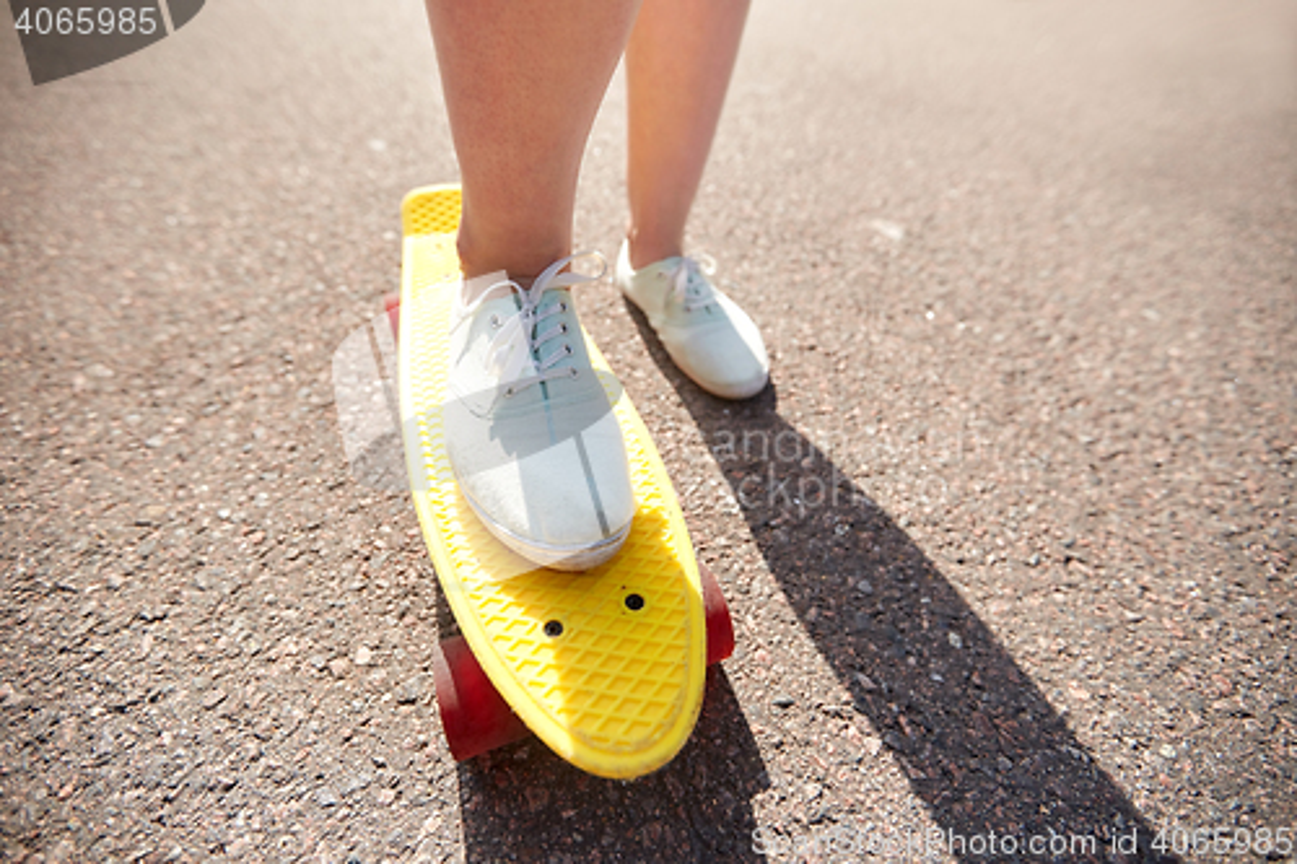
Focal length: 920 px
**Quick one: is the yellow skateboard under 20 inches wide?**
yes

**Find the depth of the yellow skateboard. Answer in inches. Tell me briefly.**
The yellow skateboard is at a depth of 21.9 inches.

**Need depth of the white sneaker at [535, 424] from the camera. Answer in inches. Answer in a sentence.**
Judging by eye, the white sneaker at [535, 424] is 23.5 inches from the camera.

